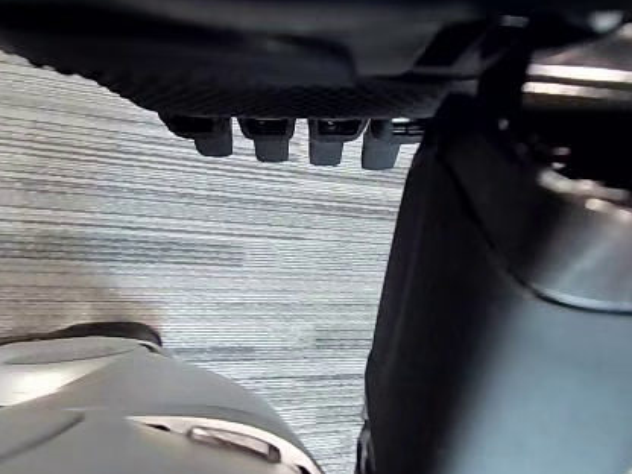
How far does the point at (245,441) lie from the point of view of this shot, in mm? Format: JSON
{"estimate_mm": 112}
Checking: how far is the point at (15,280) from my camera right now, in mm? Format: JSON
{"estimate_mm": 480}
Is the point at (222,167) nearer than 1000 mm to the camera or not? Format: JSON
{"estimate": true}
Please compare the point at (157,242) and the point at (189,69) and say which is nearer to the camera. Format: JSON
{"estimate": "point at (189,69)"}
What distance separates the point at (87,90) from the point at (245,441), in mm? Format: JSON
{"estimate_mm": 519}
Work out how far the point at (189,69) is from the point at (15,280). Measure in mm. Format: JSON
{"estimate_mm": 528}
